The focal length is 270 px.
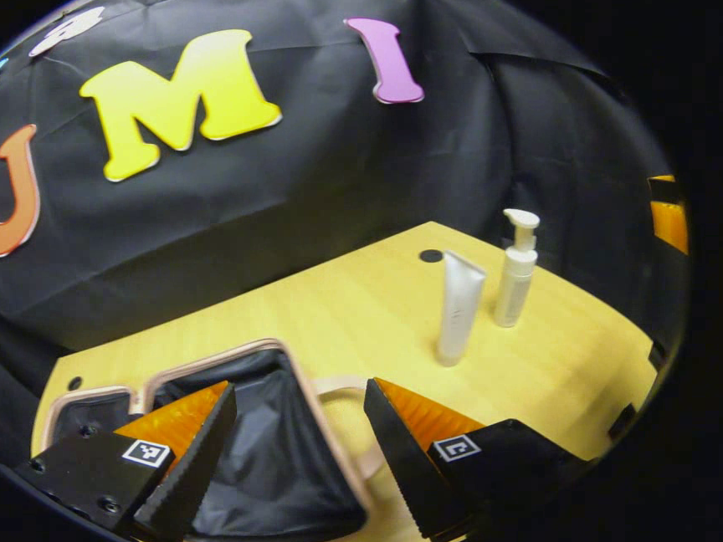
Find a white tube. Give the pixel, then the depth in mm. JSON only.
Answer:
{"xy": [459, 308], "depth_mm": 243}

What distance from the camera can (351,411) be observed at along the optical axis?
26.4cm

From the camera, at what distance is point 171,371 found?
254 mm

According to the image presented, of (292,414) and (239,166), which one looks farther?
(239,166)

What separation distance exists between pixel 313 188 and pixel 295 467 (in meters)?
0.508

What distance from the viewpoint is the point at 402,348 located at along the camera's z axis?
363mm

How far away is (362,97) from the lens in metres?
0.440

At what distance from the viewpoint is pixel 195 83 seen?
282mm

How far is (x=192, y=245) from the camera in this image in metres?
0.410

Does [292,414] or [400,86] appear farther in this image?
[400,86]

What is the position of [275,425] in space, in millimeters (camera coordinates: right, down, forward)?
(-91, 212, 256)

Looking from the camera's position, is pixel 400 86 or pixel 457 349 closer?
pixel 457 349

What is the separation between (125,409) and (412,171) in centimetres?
74.0

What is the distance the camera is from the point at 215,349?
381mm

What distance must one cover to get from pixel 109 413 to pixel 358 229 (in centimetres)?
61.6

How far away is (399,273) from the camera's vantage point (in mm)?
529

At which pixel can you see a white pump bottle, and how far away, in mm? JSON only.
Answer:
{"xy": [515, 274], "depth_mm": 302}

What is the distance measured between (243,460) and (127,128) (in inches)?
23.89

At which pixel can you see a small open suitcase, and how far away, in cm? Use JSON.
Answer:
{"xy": [270, 462], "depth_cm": 20.9}

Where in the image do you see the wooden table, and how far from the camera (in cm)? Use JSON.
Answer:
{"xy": [354, 312], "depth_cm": 44.2}

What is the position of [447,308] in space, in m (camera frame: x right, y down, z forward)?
(0.087, 0.041, 0.255)
